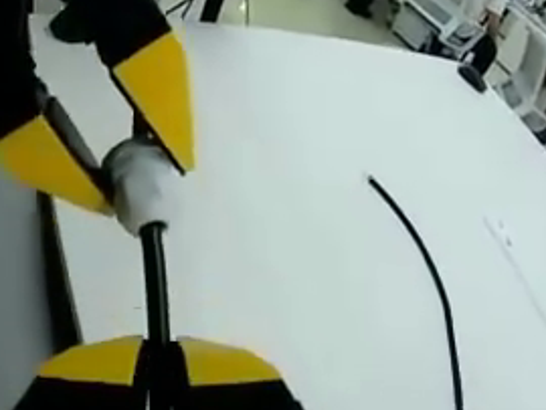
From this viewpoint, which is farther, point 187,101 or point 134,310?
point 134,310

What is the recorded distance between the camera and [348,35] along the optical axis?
2952mm

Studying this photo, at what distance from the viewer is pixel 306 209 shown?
44.8 centimetres

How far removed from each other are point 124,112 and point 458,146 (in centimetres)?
57.9

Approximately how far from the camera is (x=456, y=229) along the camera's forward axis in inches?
21.62

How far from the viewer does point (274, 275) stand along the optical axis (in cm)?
37.4

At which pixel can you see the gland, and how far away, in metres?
(140, 184), 0.120 metres

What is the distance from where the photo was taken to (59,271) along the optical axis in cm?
30.0

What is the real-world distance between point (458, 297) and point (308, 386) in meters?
0.238

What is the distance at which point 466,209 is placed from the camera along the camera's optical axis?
59.4cm

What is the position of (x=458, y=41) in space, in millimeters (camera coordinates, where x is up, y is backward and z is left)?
(1035, -2579, -1322)

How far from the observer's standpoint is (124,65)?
0.103 m

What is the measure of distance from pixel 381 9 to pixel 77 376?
4016 millimetres

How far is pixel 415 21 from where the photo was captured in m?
2.703

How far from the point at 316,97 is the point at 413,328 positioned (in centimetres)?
35.4

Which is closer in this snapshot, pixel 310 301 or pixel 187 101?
pixel 187 101

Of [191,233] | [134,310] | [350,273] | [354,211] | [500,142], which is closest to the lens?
[134,310]

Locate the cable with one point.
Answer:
(152, 291)

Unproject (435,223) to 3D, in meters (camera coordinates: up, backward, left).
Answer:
(-0.028, -0.535, -0.216)
